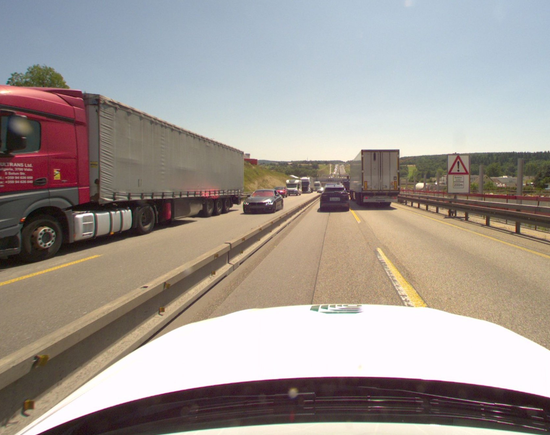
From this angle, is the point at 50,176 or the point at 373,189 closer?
the point at 50,176

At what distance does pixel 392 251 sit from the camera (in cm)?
705

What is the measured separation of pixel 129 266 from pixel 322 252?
3842mm

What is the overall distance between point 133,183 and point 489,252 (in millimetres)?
10097

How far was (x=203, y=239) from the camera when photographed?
994 centimetres

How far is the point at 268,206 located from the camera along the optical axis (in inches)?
747

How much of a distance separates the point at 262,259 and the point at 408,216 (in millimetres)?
10731

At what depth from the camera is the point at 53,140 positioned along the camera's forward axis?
25.0ft

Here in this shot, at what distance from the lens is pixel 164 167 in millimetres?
12437

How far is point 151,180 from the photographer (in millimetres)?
11609

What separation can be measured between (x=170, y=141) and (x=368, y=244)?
8695mm

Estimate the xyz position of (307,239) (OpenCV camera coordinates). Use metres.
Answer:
(0.95, 0.62, 8.97)

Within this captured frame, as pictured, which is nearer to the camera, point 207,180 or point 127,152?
point 127,152

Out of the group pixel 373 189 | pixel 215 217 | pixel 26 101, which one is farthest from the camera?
pixel 373 189

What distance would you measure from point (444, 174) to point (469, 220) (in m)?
3.34

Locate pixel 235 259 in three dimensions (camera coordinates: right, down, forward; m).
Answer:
(-0.70, 0.78, 6.41)

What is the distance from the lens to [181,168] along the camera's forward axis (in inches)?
539

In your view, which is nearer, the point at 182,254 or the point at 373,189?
the point at 182,254

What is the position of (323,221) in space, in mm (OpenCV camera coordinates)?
(2122, 188, 13535)

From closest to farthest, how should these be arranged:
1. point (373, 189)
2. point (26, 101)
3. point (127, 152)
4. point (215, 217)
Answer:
point (26, 101) → point (127, 152) → point (215, 217) → point (373, 189)

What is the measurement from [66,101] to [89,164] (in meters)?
1.54

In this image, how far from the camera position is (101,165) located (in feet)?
30.6

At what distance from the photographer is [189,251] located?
8297 mm
